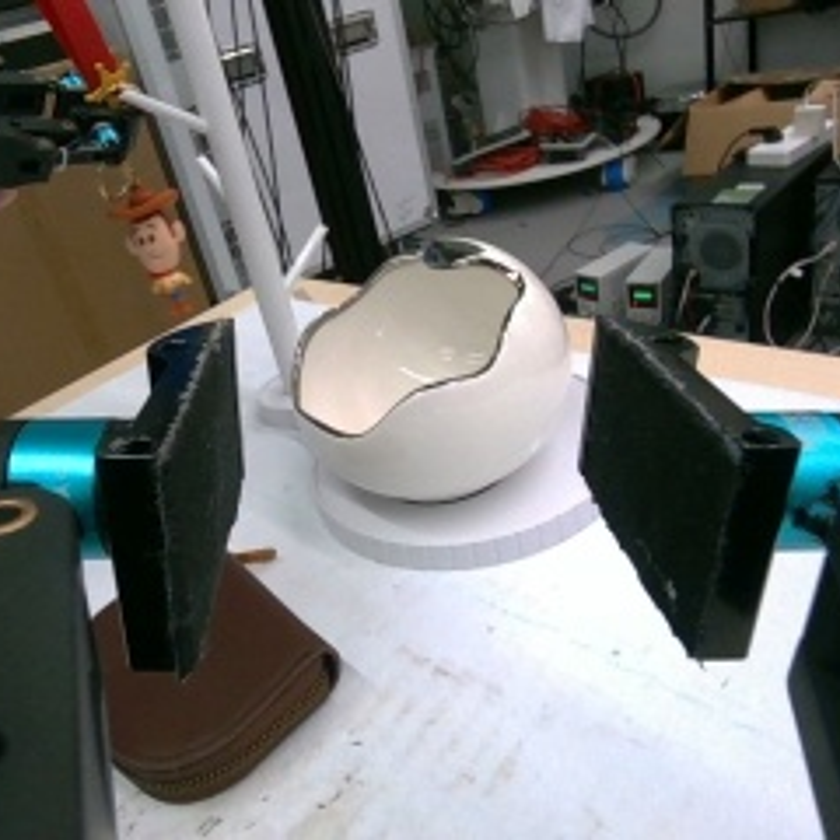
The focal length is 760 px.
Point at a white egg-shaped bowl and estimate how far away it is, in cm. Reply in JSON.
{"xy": [432, 362], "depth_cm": 41.2}
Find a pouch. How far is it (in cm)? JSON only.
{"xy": [197, 726], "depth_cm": 27.2}
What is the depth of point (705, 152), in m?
2.32
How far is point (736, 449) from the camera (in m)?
0.08
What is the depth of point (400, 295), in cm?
40.7
